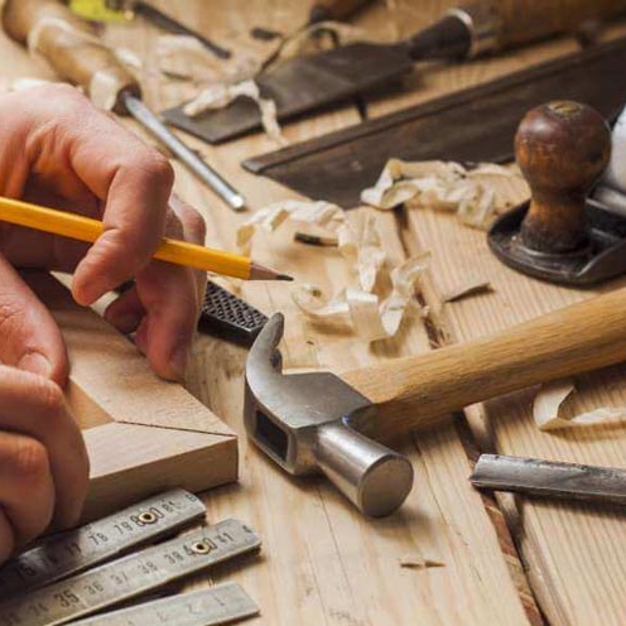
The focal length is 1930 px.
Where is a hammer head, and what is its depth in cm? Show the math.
Pixel: (319, 429)
Edge pixels: (249, 361), (398, 505)
Size in the image = √((398 − 249)² + (505 − 361)²) = 207 px
Actual size ≈ 7.0 cm
Distance from the camera = focal length × actual size / size in the image = 1930 × 7.0 / 207 = 65.3 cm
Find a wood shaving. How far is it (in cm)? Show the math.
Pixel: (360, 254)
Edge pixels: (266, 206), (408, 314)
Size in the image = √((408 − 266)² + (314 − 206)²) = 178 px
Actual size ≈ 7.3 cm
Distance from the camera = focal length × actual size / size in the image = 1930 × 7.3 / 178 = 79.2 cm
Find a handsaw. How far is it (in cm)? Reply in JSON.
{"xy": [471, 116], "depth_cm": 93.6}
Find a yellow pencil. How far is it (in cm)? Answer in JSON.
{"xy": [27, 213], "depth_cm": 69.9}
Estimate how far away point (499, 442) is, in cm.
69.3
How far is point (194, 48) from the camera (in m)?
1.01
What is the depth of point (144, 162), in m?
0.68
